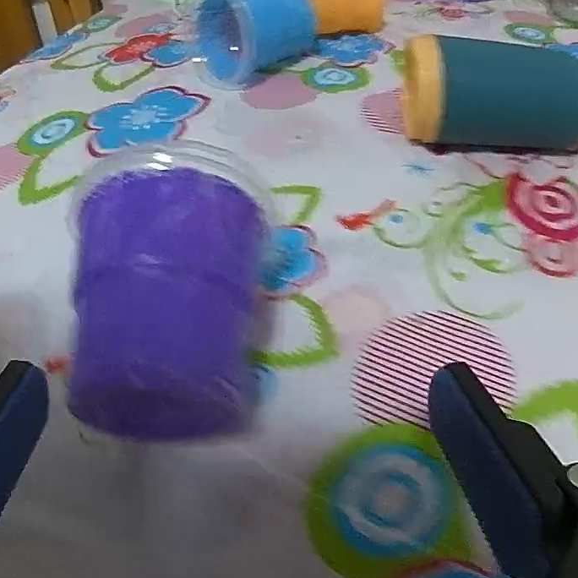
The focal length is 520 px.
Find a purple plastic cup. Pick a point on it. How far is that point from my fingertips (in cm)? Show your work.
Where the fingertips would meet: pixel (241, 369), depth ~ 12.9 cm
Purple plastic cup: pixel (172, 221), depth ~ 15.2 cm
Ahead = object depth - fingertip depth = 15.2 - 12.9 = 2.3 cm
Right of the fingertips ~ -2.0 cm
Down from the fingertips ~ -3.8 cm
Straight-line distance = sqrt(ahead**2 + right**2 + down**2) = sqrt(2.3**2 + (-2.0)**2 + (-3.8)**2) = 4.9 cm
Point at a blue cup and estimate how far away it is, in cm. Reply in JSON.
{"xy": [252, 30], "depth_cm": 32.4}
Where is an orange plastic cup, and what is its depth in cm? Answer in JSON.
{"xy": [346, 0], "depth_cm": 38.7}
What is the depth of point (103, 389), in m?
0.130
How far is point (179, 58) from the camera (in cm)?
42.4
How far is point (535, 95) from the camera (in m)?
0.237
